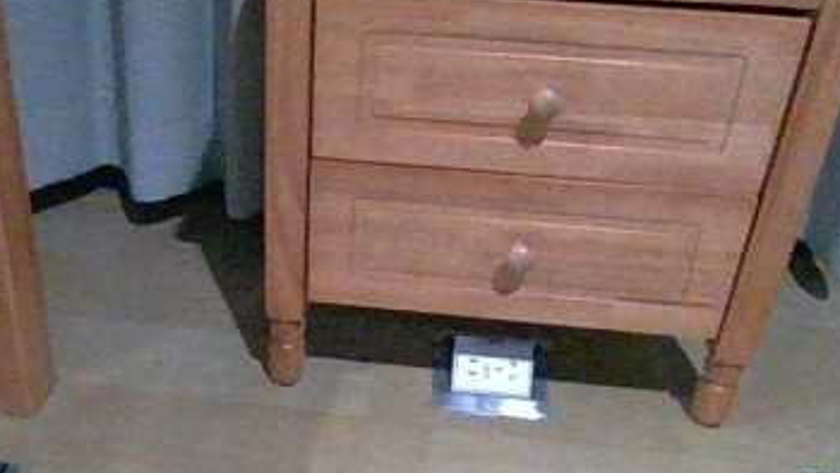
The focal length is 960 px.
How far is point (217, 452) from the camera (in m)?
0.869
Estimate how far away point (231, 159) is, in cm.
112.7
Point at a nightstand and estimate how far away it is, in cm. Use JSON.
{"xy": [565, 56], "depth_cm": 74.6}
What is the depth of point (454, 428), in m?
0.905
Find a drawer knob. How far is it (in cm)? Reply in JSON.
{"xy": [512, 272], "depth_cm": 84.8}
